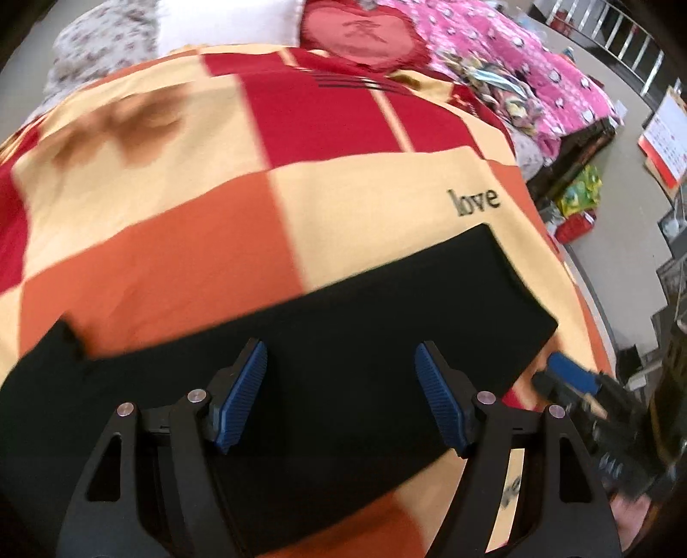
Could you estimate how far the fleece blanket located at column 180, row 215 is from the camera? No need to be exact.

About 15 cm.

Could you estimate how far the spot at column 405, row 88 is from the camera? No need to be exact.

About 27 cm.

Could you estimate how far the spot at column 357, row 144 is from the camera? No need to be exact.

About 20 cm.

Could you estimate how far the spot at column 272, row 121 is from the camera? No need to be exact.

About 17 cm.

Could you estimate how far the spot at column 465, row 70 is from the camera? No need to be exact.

About 54 cm.

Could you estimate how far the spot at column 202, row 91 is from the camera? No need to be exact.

About 15 cm.

